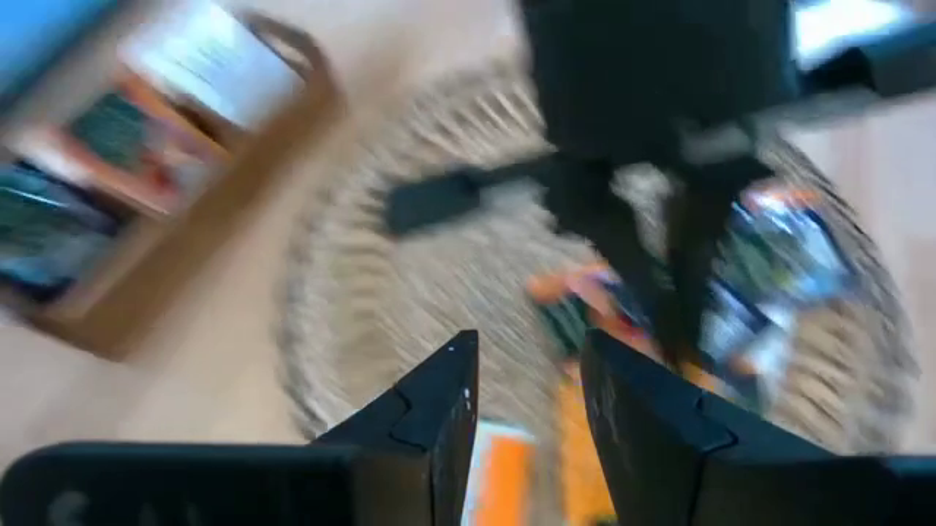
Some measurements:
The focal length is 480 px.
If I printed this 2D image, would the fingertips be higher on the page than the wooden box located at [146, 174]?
no
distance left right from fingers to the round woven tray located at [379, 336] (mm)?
66 mm left
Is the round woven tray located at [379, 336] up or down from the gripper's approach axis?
down
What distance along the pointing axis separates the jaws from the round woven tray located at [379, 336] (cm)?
about 15.6 cm
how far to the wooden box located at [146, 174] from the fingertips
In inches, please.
about 11.9 in
